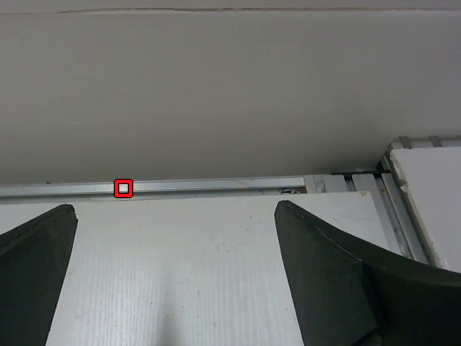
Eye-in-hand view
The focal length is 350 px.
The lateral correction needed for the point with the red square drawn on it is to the left.
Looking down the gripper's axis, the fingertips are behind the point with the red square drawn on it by 11.0 centimeters.
